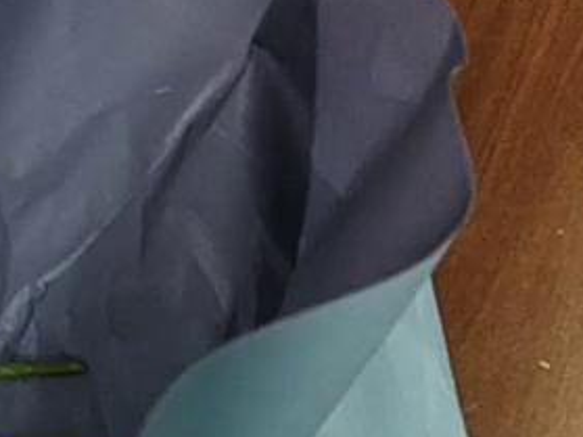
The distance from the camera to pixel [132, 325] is 0.224 m.
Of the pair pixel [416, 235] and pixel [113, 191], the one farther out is pixel [113, 191].
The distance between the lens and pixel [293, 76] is 0.239 m.
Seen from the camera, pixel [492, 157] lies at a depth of 0.217 m.
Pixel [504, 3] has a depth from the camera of 0.233 m.
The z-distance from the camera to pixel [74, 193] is 0.244 m.
